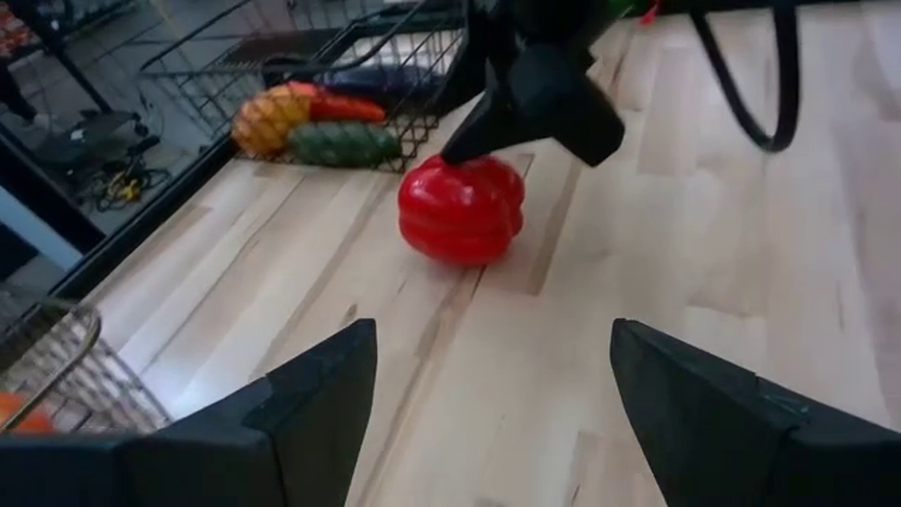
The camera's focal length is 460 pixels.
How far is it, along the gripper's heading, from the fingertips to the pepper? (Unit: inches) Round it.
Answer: ~8 in
